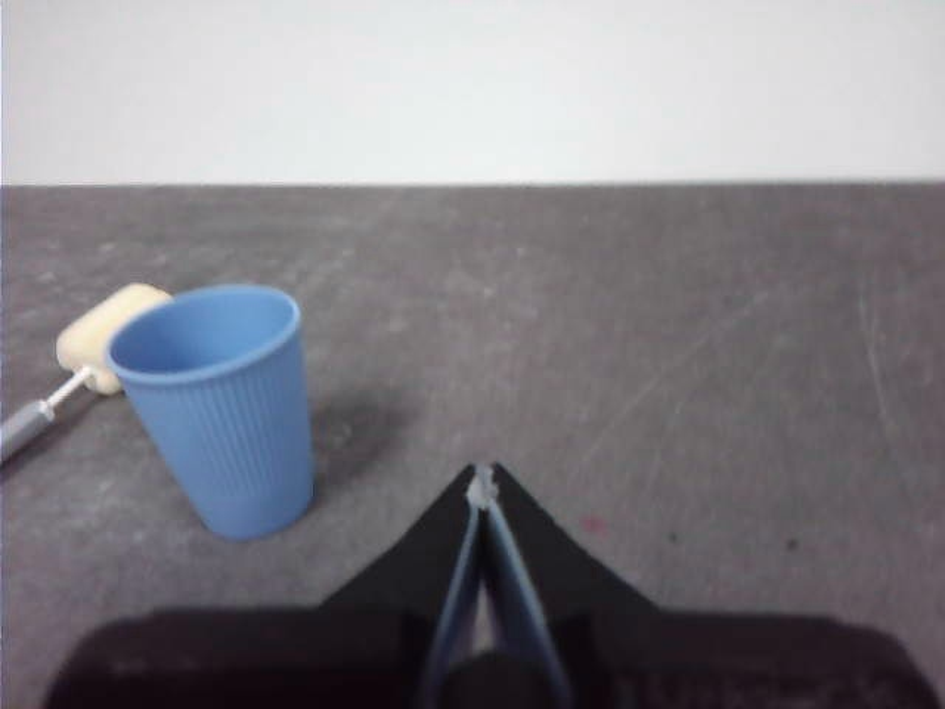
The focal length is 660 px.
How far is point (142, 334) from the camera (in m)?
0.30
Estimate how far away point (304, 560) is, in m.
0.32
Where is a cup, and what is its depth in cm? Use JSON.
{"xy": [216, 408], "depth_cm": 27.5}
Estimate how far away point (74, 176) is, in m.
0.83
